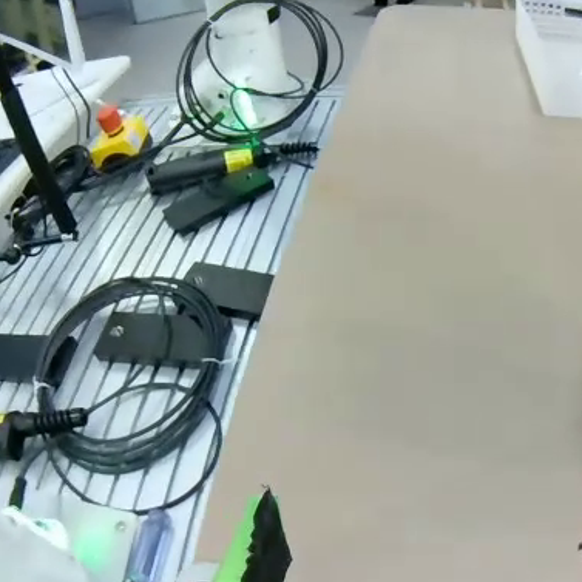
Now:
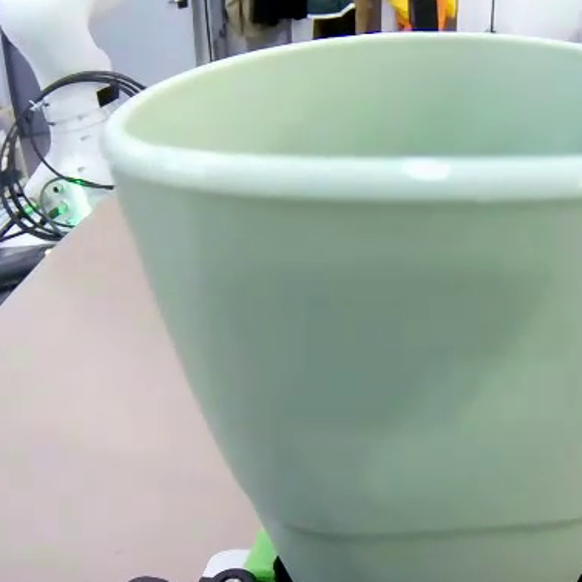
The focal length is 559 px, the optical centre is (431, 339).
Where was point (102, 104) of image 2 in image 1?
[270, 21]
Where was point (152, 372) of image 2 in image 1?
[474, 280]
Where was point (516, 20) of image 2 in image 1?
out of view
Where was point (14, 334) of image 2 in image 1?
[328, 245]
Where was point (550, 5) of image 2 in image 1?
out of view
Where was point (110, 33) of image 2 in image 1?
out of view
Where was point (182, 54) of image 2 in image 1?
out of view
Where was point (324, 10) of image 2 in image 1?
out of view
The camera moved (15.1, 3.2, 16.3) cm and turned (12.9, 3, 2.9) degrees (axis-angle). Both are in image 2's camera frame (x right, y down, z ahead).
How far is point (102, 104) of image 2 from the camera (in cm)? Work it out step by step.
Match in image 1: (270, 21)
Lens distortion: too large to triangulate
Estimated depth ≈ 63.0 cm
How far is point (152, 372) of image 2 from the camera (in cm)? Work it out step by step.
Match in image 1: (474, 280)
Lens distortion: too large to triangulate
Estimated depth ≈ 25.8 cm
